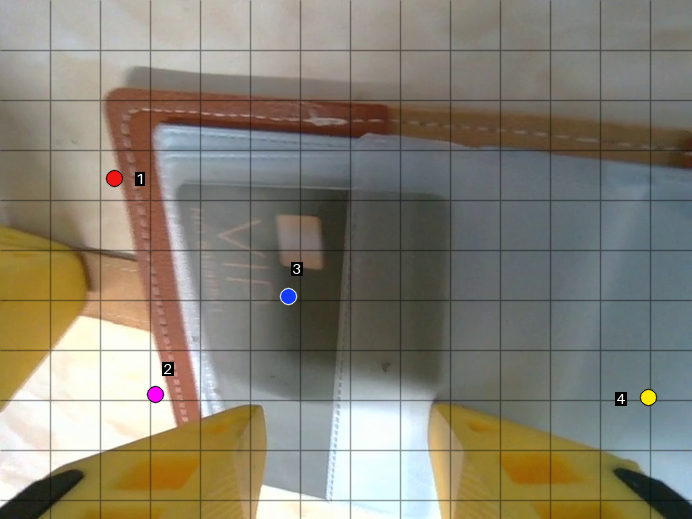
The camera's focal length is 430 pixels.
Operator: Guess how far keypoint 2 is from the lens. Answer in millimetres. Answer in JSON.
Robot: {"answer_mm": 129}
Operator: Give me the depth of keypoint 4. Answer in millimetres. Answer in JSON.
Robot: {"answer_mm": 83}
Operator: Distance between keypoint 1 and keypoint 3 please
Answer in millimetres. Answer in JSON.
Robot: {"answer_mm": 50}
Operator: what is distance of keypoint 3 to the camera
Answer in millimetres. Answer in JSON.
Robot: {"answer_mm": 90}
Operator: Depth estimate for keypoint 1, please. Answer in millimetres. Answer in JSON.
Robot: {"answer_mm": 98}
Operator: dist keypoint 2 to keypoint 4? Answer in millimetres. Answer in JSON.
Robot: {"answer_mm": 127}
